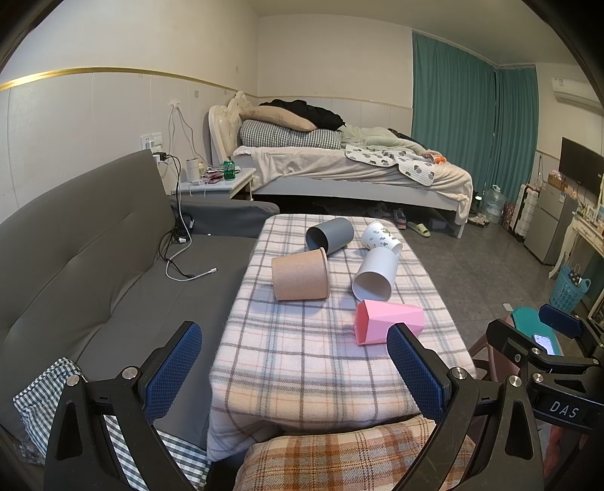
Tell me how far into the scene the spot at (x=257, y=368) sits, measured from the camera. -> 11.3 in
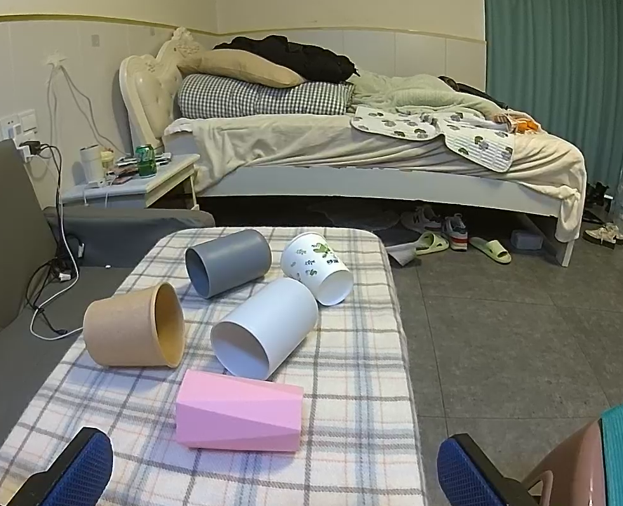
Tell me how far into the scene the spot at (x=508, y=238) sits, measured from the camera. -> 74.6 in
